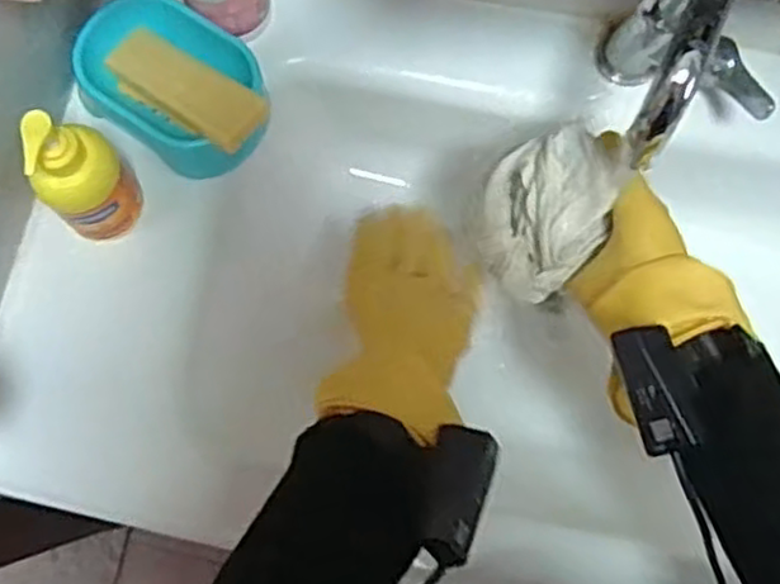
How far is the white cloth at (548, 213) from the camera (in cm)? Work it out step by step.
Edges: (550, 131), (550, 299)
True size: about 11.7 cm
Size in the image = 299 - 131 = 168 px
Focal length: about 840 px
Distance from the camera = focal length * true size / size in the image = 840 * 11.7 / 168 = 58.5 cm
